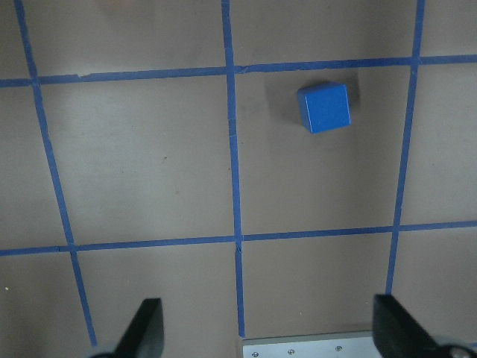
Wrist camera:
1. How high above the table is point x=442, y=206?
0.0 cm
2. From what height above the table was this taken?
45.8 cm
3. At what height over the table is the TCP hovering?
32.6 cm
